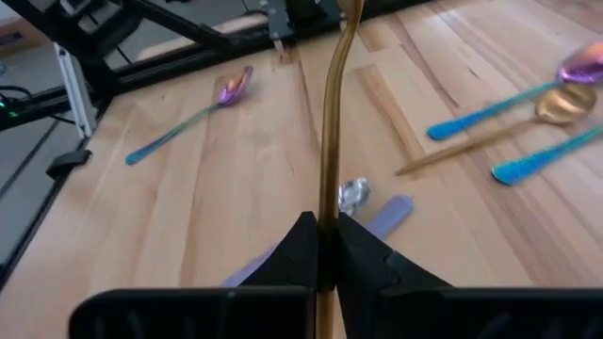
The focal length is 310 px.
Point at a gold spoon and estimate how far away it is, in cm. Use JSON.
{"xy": [566, 103], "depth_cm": 25.9}
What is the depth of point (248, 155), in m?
0.34
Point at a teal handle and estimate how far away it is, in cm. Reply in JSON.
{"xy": [512, 172], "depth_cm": 24.3}
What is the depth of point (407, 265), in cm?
6.8
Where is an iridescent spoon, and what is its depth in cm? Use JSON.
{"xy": [231, 92], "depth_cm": 41.5}
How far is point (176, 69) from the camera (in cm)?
52.5
